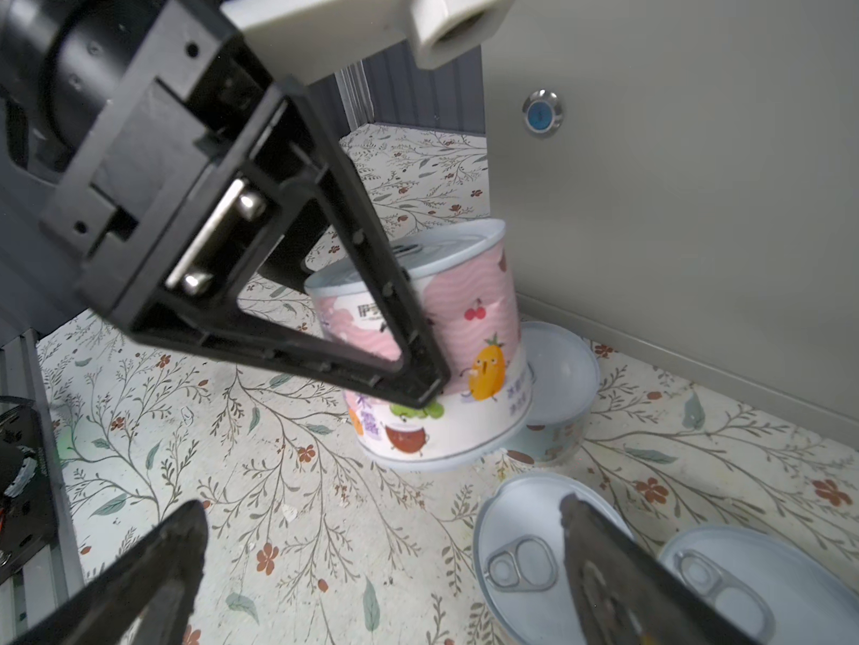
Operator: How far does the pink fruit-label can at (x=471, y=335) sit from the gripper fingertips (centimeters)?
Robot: 5.4
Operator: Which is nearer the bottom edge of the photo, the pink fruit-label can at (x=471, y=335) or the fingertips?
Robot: the fingertips
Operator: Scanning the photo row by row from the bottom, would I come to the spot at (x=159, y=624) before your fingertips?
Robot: yes
